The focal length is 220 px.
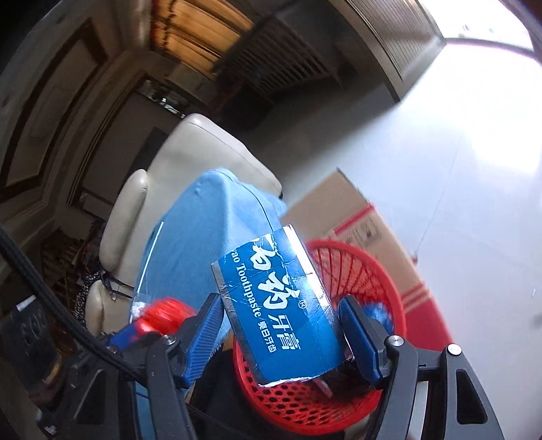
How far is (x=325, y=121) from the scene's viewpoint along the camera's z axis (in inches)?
57.91

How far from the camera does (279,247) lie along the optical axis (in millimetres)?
121

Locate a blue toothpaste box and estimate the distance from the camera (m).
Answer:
(278, 308), 0.104 m

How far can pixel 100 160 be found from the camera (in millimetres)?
3616

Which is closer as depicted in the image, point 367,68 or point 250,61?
point 367,68

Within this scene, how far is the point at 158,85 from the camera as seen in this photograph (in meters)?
3.659

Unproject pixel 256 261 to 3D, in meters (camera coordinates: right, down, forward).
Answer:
(-0.008, 0.023, 0.119)

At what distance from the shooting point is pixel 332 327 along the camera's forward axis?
0.316 feet

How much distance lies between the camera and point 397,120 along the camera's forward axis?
964 millimetres

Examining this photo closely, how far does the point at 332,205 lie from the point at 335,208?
0.040ft

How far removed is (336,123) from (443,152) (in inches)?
32.28

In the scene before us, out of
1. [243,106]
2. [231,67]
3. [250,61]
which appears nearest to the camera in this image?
[250,61]

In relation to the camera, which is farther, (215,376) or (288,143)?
(288,143)

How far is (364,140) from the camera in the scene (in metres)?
1.089

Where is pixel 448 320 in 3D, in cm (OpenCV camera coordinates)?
(54.3, 29.2, 43.8)

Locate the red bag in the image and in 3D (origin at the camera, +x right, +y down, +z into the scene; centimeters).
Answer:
(162, 315), at (-9.8, 8.3, 16.2)

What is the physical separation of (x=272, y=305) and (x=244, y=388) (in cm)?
21.9

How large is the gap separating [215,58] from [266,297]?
417.2 cm

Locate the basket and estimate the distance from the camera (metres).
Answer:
(373, 273), 0.197 metres

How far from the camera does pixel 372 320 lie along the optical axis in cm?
8.2
